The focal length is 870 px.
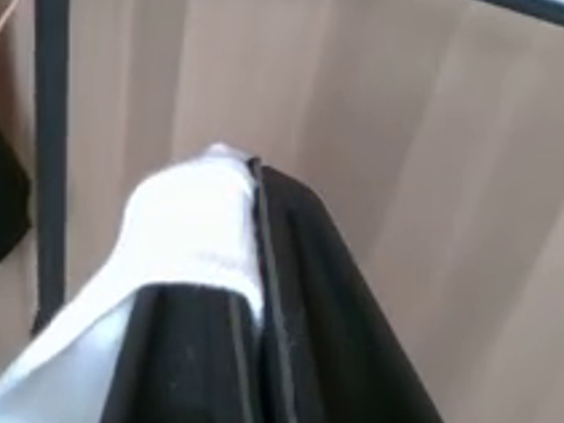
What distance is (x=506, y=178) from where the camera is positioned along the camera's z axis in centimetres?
86.5

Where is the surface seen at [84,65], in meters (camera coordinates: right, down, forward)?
(-0.230, -0.168, 0.998)

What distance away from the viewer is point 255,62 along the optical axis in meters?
0.92

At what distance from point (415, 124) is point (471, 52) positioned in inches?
3.74

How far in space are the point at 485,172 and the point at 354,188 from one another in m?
0.14

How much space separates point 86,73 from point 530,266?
53.0cm

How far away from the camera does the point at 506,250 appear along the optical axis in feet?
2.99

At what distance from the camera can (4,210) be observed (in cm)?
87.7

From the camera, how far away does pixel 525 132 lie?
32.67 inches

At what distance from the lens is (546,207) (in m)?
0.86

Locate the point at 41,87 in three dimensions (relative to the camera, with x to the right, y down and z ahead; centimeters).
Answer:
(-13.8, -7.1, 48.8)

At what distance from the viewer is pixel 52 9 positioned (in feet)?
1.51

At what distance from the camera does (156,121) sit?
101.4 centimetres

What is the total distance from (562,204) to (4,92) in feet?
2.01

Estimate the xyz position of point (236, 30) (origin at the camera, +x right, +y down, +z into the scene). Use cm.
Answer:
(-4.8, -18.2, 89.3)

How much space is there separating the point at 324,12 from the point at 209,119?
17.1cm

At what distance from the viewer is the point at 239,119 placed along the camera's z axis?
96.3 cm
